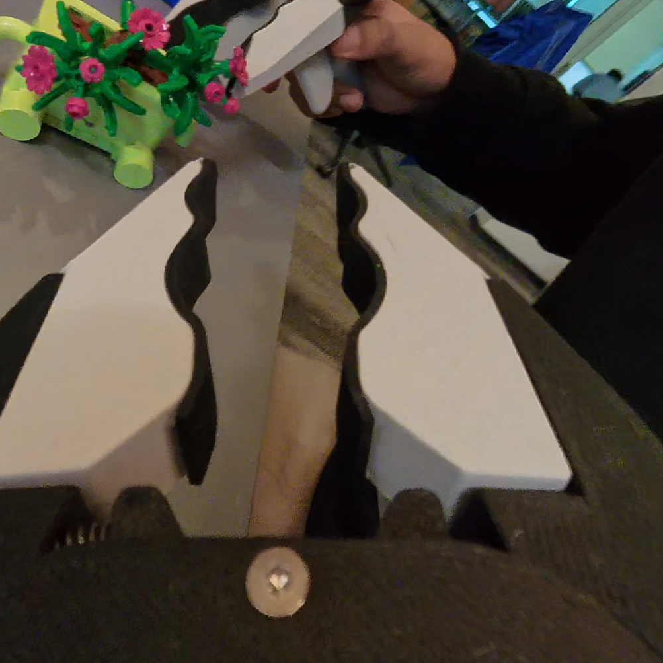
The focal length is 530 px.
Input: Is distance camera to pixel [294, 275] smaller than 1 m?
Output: No.
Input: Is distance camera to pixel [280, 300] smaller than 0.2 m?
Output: No.
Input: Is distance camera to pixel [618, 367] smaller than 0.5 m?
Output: Yes.
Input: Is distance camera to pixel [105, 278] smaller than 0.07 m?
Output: No.
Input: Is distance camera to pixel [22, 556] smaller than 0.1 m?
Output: Yes.
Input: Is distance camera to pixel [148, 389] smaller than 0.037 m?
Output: No.
